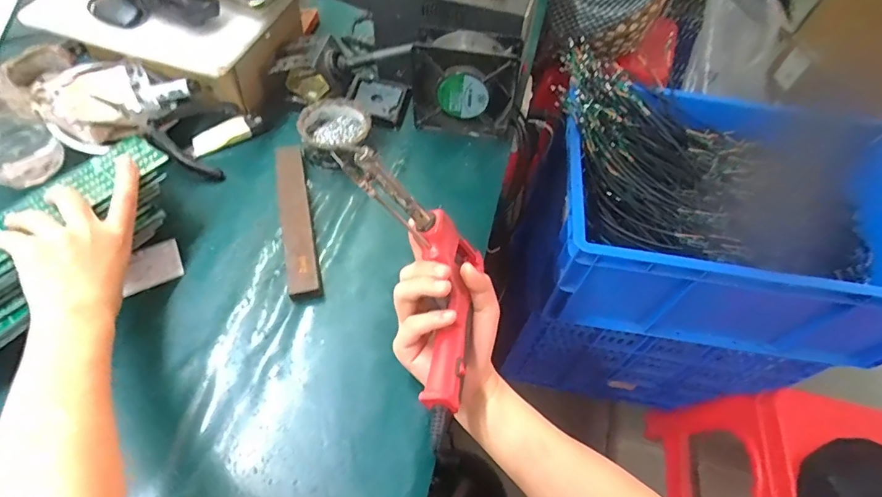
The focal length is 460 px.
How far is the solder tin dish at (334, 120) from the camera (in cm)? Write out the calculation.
Opposite edges: (296, 127), (370, 118)
Physical size ≈ 8.8 cm
Size in the image = √((370 - 296)² + (127 - 118)²) = 75 px
Depth = focal length · physical size / size in the image = 460 · 8.8 / 75 = 54.0 cm
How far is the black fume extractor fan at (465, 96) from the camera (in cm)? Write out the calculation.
Opposite edges: (412, 88), (516, 88)
Physical size ≈ 12.4 cm
Size in the image = 516 - 412 = 104 px
Depth = focal length · physical size / size in the image = 460 · 12.4 / 104 = 54.8 cm
